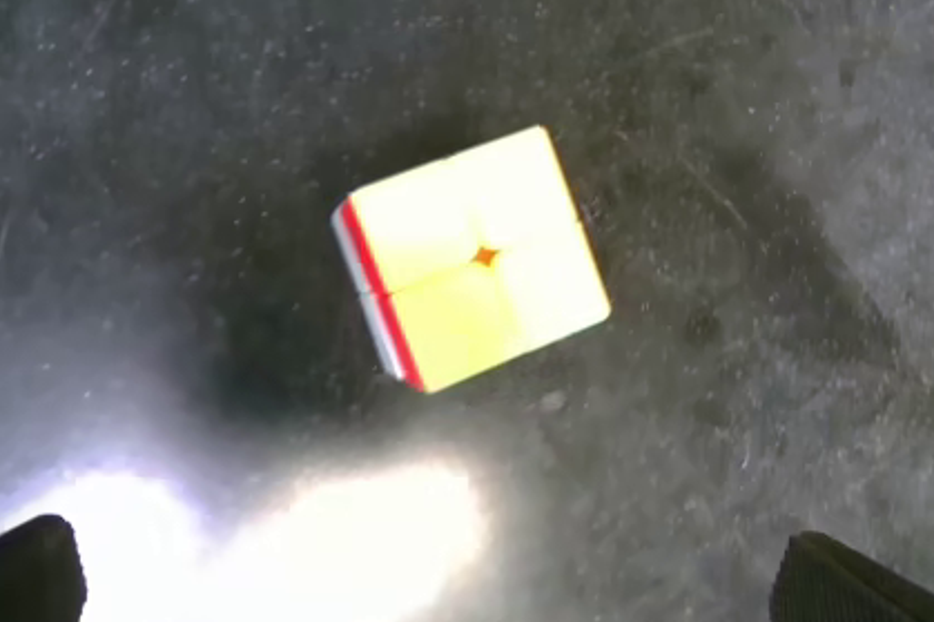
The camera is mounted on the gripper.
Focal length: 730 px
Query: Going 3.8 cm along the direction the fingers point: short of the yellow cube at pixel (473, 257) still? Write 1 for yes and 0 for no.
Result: 1
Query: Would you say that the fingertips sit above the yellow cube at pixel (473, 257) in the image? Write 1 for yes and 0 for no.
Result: 0
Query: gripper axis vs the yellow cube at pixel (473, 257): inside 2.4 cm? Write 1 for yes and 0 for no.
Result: 1
